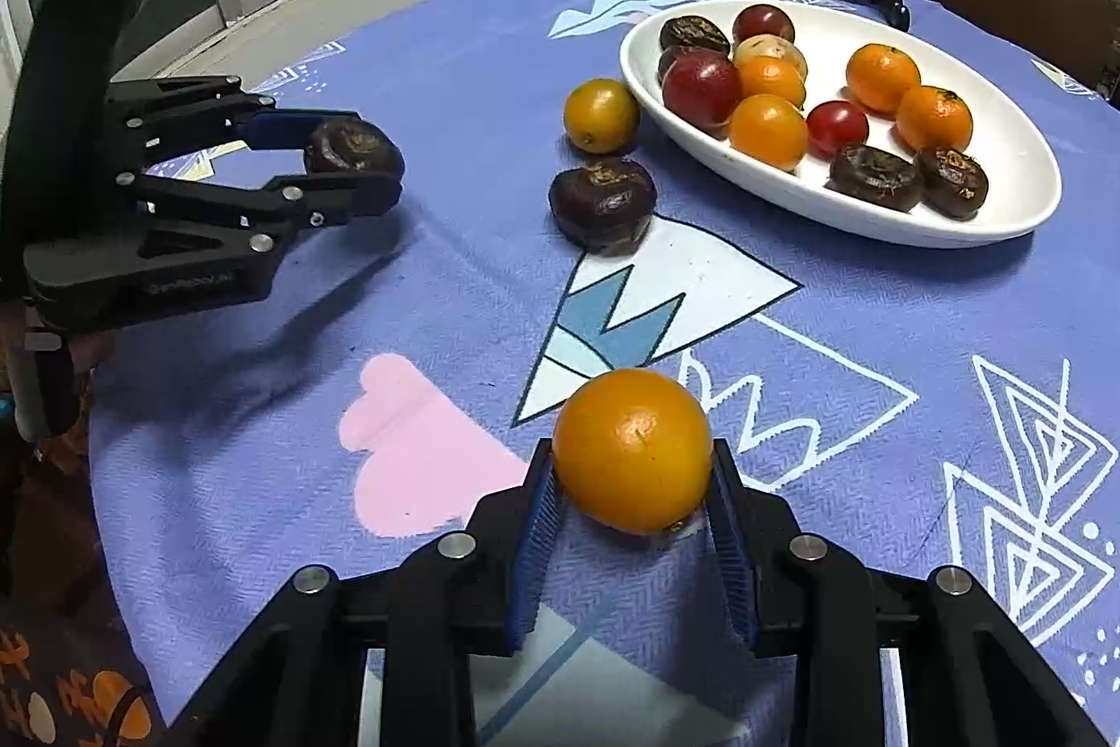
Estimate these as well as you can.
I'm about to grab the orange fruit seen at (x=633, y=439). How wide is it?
approx. 36 millimetres

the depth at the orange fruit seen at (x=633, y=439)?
approx. 101 millimetres

